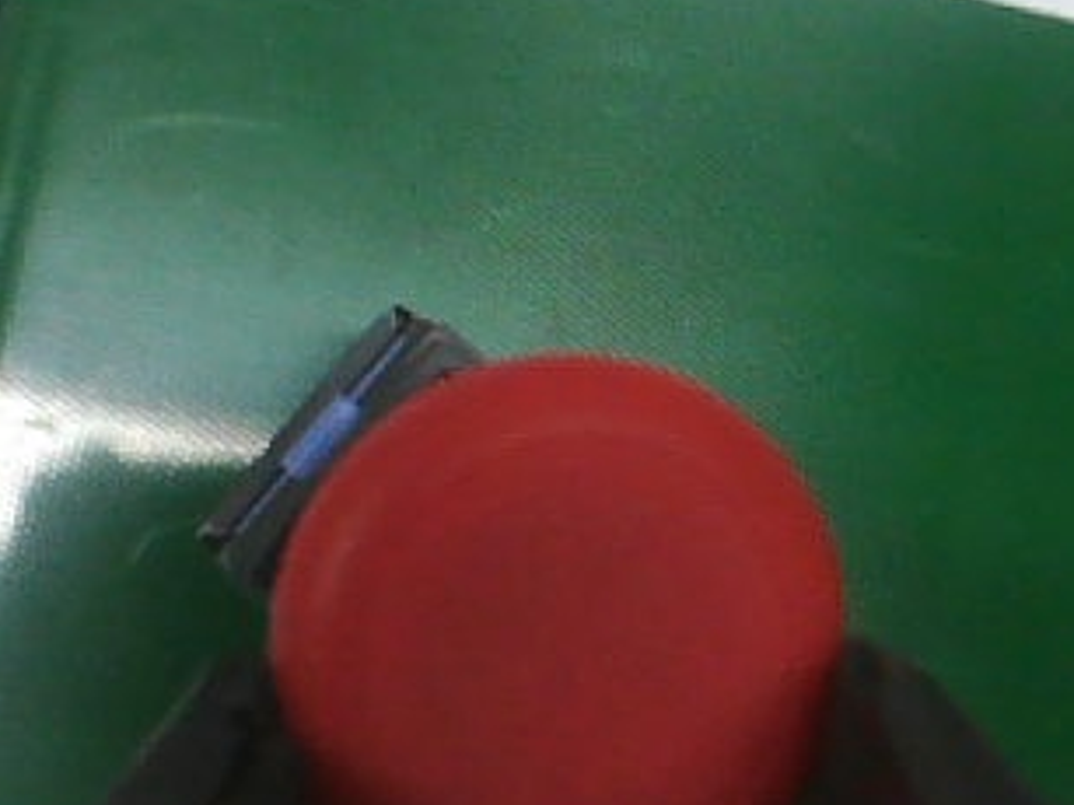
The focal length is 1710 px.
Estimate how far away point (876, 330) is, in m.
0.211
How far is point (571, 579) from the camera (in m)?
0.119
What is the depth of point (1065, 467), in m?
0.214
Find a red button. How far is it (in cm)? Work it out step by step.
Pixel: (561, 614)
Endpoints: (276, 582), (816, 717)
Apparent span = √((816 − 276)² + (717 − 582)²) = 557 px
Actual span ≈ 4.0 cm
Distance = focal length × actual span ÷ apparent span = 1710 × 4.0 ÷ 557 = 12.3 cm
